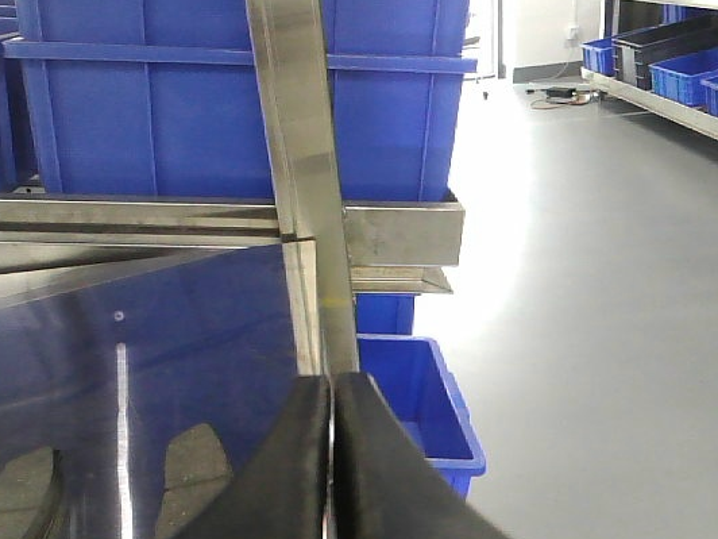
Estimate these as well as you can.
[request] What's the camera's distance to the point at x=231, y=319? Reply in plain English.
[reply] 52.1cm.
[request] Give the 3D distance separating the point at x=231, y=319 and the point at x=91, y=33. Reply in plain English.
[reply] That's roughly 35.1cm.
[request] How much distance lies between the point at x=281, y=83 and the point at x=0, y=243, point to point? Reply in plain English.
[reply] Around 32.7cm.
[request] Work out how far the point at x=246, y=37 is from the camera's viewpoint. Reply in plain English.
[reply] About 67.1cm from the camera.
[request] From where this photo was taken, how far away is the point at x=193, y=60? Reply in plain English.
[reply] 66.5cm or so.
